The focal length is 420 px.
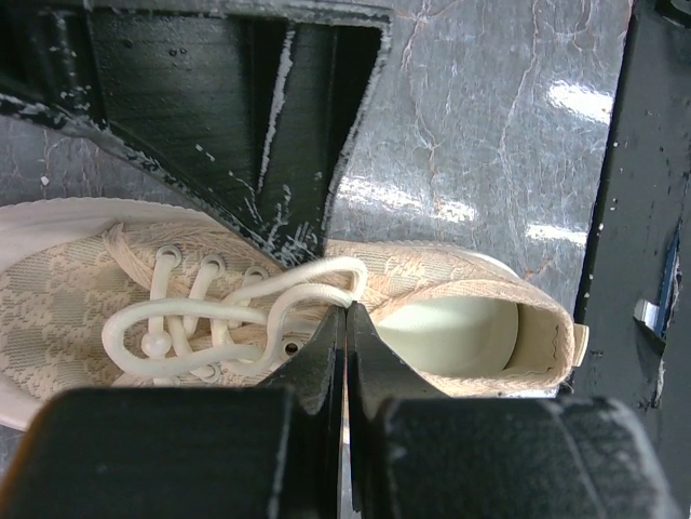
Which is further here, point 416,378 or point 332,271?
point 332,271

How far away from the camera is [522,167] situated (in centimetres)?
24.9

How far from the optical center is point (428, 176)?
233 mm

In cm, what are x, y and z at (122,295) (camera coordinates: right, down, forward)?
(-8.9, 1.3, 16.3)

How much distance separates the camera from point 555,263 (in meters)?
0.258

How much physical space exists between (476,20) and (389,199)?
0.382ft

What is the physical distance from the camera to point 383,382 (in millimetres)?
83

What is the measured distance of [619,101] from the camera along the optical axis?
0.267 m

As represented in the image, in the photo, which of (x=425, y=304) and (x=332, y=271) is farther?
(x=425, y=304)

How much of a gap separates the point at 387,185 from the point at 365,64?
0.136 meters

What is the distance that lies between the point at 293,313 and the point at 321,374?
0.202 feet

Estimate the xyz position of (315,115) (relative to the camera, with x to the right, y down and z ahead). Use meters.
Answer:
(-0.009, -0.035, 0.101)

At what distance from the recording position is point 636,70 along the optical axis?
27.0 centimetres

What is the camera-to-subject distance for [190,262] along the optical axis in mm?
152

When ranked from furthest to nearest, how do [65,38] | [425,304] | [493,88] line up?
[493,88] > [425,304] > [65,38]

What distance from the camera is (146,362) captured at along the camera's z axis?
138 mm

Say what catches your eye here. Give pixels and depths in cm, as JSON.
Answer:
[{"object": "table", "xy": [485, 130], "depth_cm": 24.2}, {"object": "shoe", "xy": [65, 292], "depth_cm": 14.9}]

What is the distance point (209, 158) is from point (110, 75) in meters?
0.026
